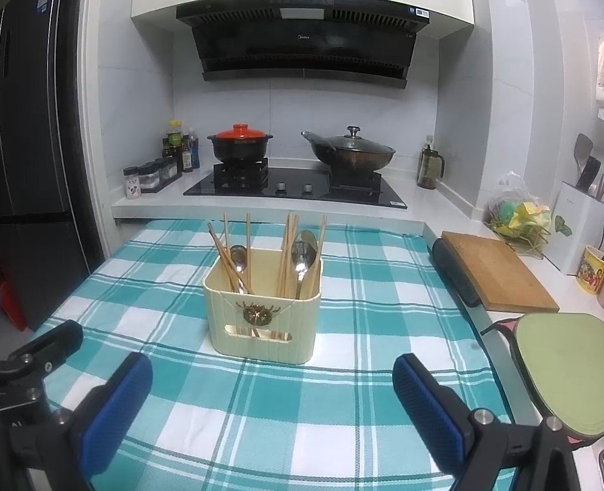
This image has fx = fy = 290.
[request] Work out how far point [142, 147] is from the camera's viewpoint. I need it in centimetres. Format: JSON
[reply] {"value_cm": 101.3}
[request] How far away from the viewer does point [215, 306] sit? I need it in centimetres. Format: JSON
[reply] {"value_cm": 37.7}
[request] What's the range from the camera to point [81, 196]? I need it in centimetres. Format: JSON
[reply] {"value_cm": 76.1}
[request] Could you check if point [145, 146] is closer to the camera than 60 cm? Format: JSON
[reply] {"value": false}
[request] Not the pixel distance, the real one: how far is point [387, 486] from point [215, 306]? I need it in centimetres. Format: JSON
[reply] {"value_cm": 32.6}
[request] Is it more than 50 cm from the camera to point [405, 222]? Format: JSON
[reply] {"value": true}
